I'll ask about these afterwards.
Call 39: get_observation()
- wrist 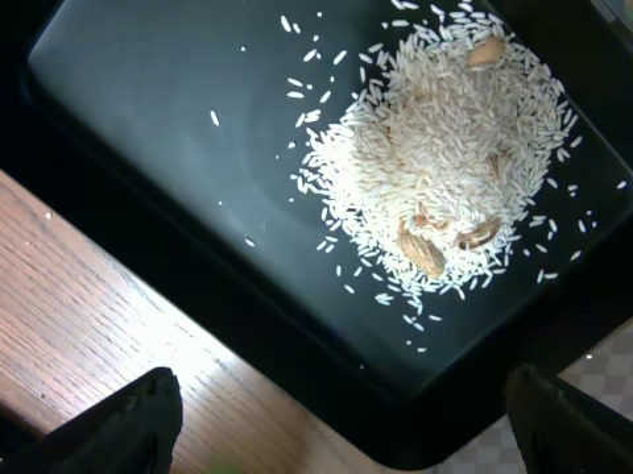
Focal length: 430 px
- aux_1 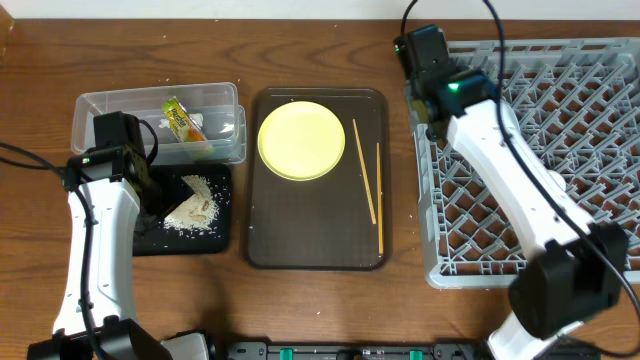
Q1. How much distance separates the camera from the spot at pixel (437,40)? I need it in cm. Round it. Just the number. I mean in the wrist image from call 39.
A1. 18

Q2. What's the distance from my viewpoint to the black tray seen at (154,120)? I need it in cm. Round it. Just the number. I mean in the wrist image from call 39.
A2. 20

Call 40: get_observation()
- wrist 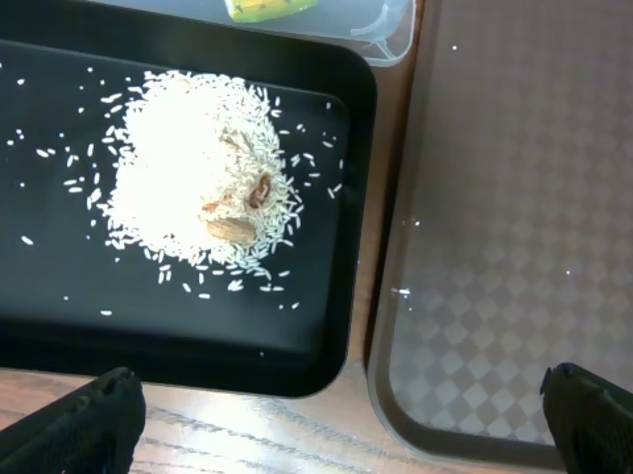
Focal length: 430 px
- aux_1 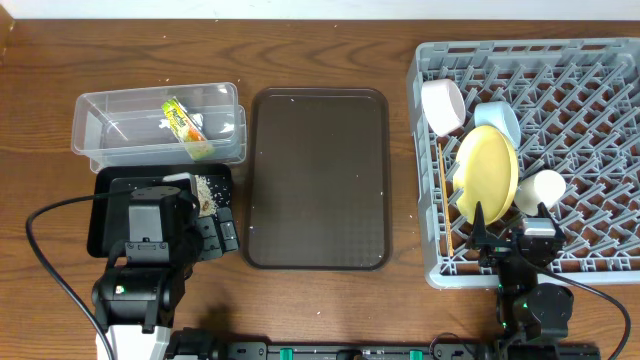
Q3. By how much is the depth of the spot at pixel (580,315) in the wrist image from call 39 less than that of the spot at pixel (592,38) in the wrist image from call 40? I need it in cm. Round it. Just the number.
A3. 10

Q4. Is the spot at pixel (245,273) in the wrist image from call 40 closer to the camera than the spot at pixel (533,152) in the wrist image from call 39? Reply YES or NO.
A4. NO.

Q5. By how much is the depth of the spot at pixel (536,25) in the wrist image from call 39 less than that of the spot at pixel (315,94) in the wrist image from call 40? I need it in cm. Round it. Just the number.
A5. 10

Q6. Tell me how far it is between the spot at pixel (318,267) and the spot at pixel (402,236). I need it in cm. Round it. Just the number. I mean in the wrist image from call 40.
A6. 5

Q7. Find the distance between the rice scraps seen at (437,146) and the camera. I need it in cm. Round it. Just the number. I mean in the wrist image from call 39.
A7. 18

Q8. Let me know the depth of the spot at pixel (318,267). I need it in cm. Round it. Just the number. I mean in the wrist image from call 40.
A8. 25

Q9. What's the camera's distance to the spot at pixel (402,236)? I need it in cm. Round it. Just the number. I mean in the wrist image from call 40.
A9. 26

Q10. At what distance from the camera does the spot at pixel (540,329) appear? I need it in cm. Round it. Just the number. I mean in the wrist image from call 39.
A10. 20

